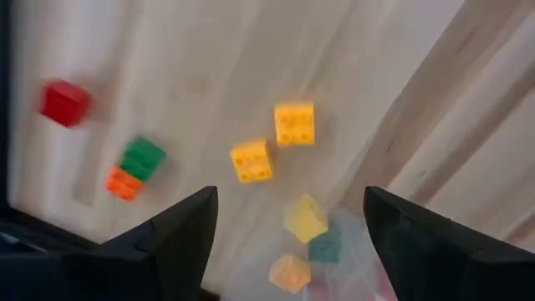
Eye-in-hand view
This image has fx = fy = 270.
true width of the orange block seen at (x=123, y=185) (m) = 0.030
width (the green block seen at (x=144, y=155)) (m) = 0.031
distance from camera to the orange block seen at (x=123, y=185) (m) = 0.261
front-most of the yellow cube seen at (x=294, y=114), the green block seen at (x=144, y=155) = yellow cube
